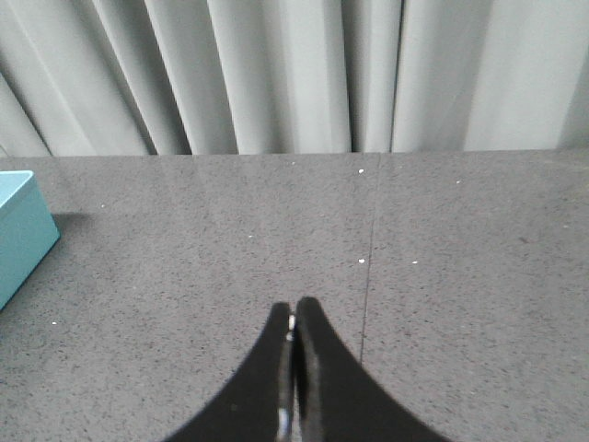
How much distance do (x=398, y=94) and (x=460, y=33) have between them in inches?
4.16

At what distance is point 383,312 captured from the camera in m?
0.46

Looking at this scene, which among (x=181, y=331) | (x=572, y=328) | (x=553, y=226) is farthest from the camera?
(x=553, y=226)

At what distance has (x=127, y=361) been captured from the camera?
17.79 inches

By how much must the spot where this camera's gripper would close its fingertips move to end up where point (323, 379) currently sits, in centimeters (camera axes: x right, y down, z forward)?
(0.2, -0.3, -4.0)

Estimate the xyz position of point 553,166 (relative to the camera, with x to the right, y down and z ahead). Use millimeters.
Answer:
(345, -58, 602)

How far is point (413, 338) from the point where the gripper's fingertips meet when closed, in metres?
0.34

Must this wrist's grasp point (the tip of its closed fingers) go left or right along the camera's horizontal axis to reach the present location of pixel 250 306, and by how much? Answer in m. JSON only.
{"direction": "left", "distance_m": 0.047}

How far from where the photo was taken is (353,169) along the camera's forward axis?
2.155ft

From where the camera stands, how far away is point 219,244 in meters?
0.57

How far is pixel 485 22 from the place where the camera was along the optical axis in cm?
58.4

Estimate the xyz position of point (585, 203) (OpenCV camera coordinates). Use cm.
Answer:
(34.7, -0.9, 54.0)

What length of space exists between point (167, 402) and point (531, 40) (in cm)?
58.4

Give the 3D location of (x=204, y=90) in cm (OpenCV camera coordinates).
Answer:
(-13.7, -18.9, 71.8)

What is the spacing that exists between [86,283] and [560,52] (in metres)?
0.64

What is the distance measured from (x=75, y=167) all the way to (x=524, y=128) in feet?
2.31

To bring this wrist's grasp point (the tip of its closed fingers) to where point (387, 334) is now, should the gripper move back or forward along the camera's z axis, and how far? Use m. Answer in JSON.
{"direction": "forward", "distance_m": 0.319}

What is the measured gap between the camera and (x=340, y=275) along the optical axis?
0.50 meters

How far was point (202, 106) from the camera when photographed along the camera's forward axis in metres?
0.73

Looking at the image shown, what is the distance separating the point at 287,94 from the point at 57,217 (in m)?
0.38

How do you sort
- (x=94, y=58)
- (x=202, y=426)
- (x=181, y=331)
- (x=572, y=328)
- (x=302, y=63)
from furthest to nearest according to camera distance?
(x=94, y=58) > (x=302, y=63) > (x=181, y=331) > (x=572, y=328) > (x=202, y=426)

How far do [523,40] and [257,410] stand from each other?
2.086 ft

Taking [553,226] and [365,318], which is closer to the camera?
[365,318]

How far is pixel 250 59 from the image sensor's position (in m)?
0.65

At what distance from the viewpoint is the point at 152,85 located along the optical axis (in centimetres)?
71.5

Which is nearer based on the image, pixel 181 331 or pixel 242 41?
pixel 181 331
